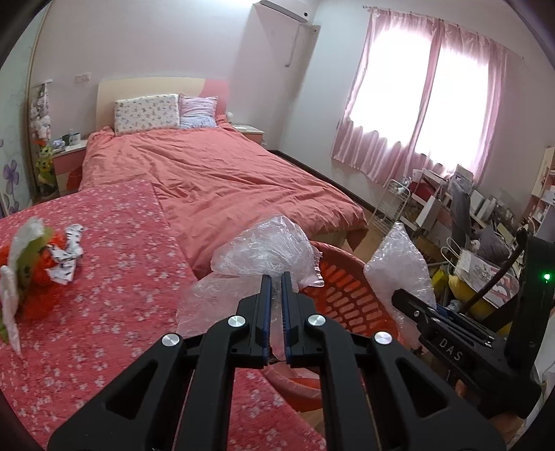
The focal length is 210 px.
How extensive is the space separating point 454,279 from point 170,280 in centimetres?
116.8

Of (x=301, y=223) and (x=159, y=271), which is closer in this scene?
(x=159, y=271)

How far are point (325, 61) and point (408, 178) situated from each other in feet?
6.484

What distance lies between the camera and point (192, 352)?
6.4 centimetres

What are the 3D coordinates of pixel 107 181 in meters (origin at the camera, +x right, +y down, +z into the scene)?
(-0.871, -0.232, 0.828)

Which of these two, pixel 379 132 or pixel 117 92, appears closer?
pixel 117 92

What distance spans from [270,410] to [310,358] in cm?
15.1

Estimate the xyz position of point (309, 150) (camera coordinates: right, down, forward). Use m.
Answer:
(0.466, -1.071, 2.852)

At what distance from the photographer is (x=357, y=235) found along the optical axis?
4.285 feet

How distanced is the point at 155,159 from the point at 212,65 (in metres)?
1.581

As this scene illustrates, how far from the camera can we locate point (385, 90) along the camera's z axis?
182.1 centimetres

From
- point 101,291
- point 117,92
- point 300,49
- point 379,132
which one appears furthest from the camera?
point 300,49

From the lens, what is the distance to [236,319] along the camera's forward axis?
0.253ft

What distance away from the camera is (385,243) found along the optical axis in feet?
0.622

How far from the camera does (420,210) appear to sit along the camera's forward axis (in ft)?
5.389

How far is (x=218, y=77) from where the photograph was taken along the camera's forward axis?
1.999 metres

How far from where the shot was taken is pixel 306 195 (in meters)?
1.124

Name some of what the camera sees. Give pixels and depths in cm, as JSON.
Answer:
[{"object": "bed", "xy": [215, 180], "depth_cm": 105.8}, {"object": "table", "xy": [104, 278], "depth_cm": 20.5}]
